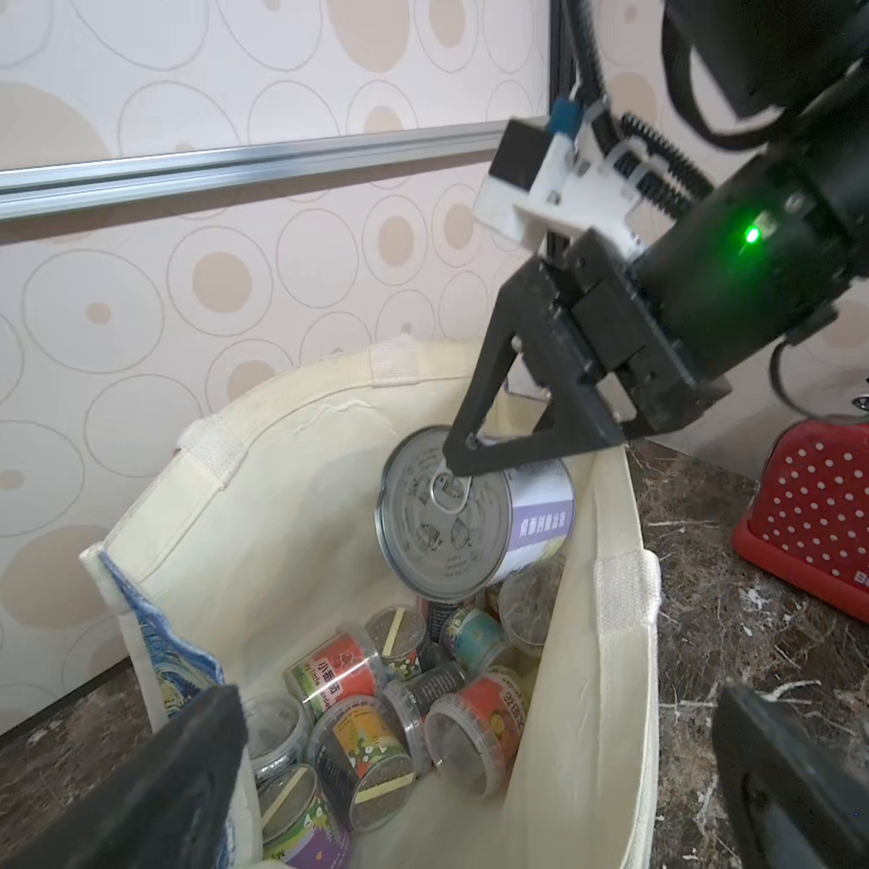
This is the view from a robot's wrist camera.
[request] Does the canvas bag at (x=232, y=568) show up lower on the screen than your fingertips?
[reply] no
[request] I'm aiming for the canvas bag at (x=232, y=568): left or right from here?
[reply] left
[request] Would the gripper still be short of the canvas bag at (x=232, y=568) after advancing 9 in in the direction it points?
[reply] no
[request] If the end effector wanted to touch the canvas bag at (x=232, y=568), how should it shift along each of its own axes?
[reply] left by 5.9 in, down by 4.5 in, forward by 6.6 in
